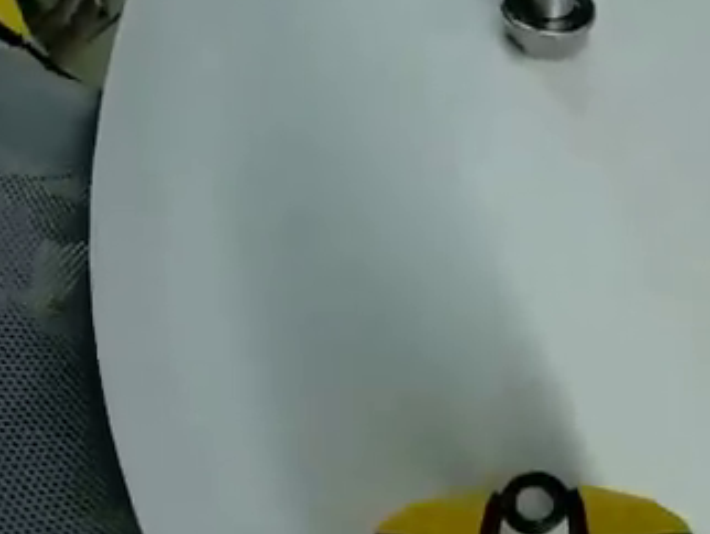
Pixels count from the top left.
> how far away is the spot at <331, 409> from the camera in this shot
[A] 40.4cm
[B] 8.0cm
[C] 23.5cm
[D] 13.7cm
[D] 13.7cm
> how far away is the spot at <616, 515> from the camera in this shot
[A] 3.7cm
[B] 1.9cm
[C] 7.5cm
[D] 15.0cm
[C] 7.5cm
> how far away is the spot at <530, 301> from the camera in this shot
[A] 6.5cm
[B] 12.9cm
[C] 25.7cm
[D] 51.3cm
[B] 12.9cm
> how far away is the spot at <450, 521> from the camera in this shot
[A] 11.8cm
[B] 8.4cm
[B] 8.4cm
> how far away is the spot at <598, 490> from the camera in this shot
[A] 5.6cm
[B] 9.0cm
[B] 9.0cm
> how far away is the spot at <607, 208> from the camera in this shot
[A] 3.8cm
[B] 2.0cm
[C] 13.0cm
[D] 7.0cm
[C] 13.0cm
